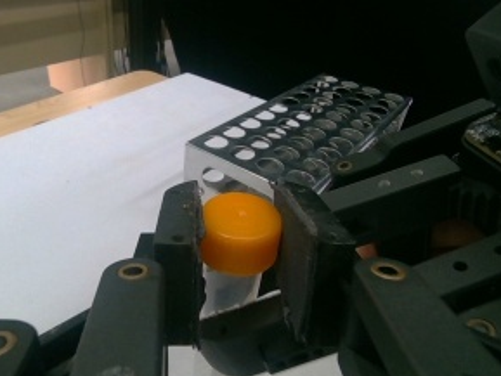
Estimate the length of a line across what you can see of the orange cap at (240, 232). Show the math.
Actual size ≈ 2.2 cm
Edge pixels: (240, 193), (240, 274)
Apparent size = 274 - 193 = 81 px
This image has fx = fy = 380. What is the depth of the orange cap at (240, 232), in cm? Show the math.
Distance from the camera = focal length · actual size / apparent size = 380 · 2.2 / 81 = 10.3 cm
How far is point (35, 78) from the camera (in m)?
2.316
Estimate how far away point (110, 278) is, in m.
0.069
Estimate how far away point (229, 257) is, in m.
0.102
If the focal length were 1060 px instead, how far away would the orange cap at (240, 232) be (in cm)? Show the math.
Distance from the camera = focal length · actual size / apparent size = 1060 · 2.2 / 81 = 28.8 cm
